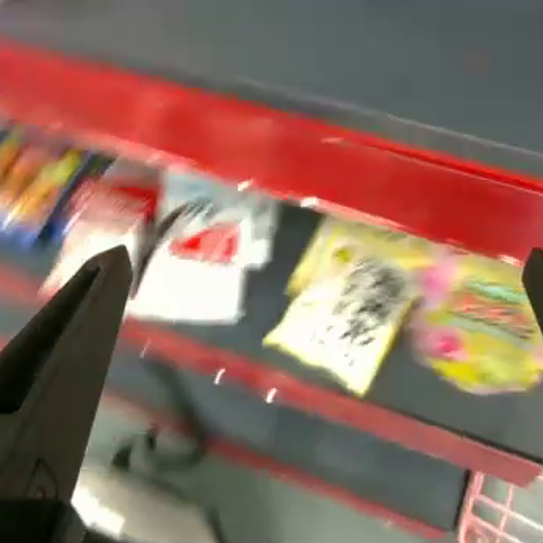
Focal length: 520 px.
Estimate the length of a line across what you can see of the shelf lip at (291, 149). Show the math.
Physical span: about 4.0 cm
Edges: (279, 196), (300, 116)
Span in the image = sqrt((300 - 279)^2 + (196 - 116)^2) = 83 px
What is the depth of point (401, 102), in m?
0.23
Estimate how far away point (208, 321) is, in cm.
64.5
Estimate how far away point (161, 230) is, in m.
0.67
